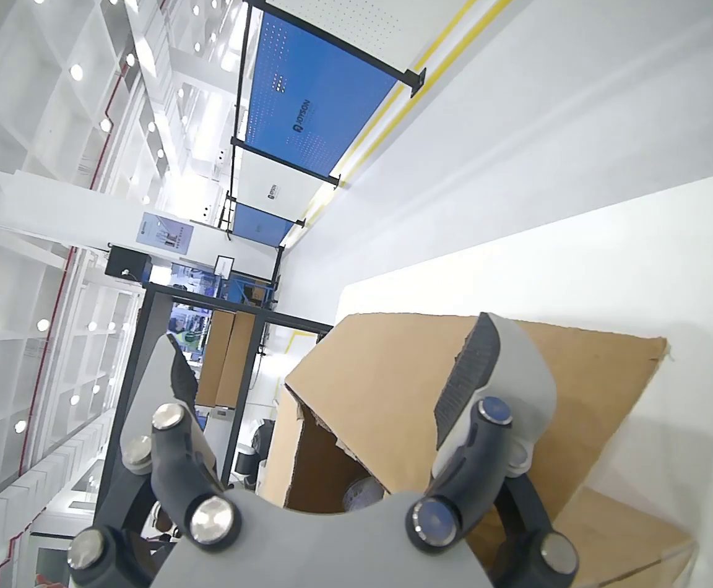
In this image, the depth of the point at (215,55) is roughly 493.0 cm.
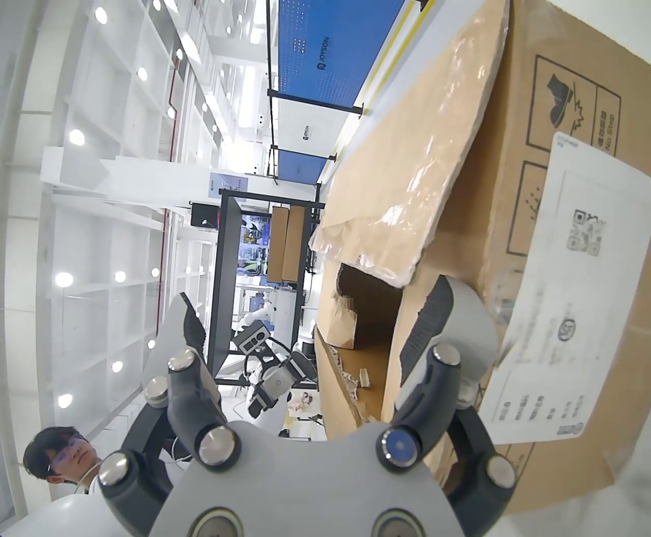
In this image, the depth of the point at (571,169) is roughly 9.4 cm.
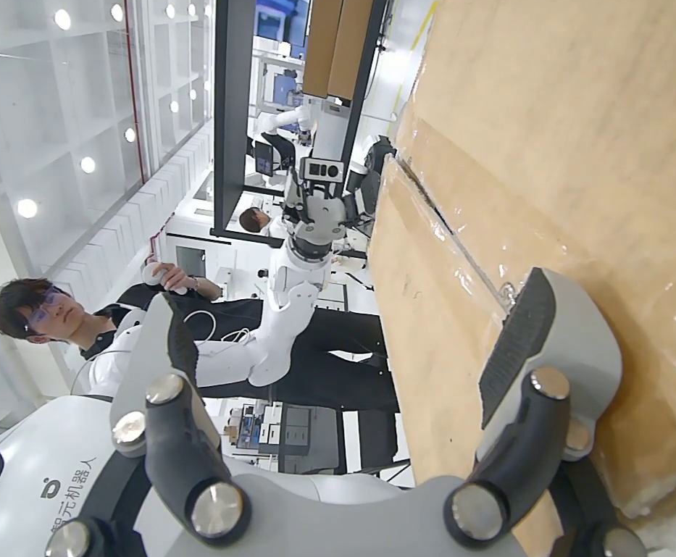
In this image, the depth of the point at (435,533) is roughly 5.8 cm.
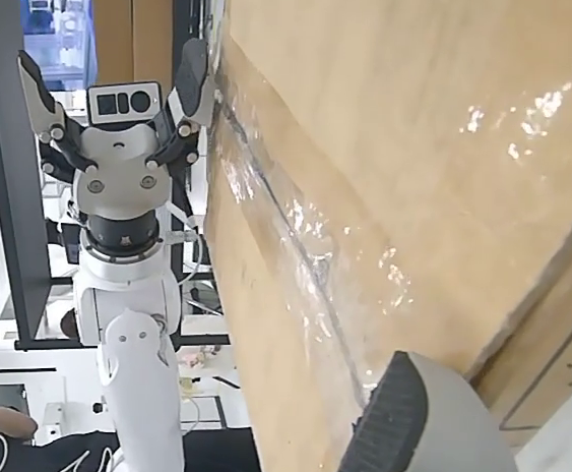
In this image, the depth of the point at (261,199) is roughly 25.4 cm.
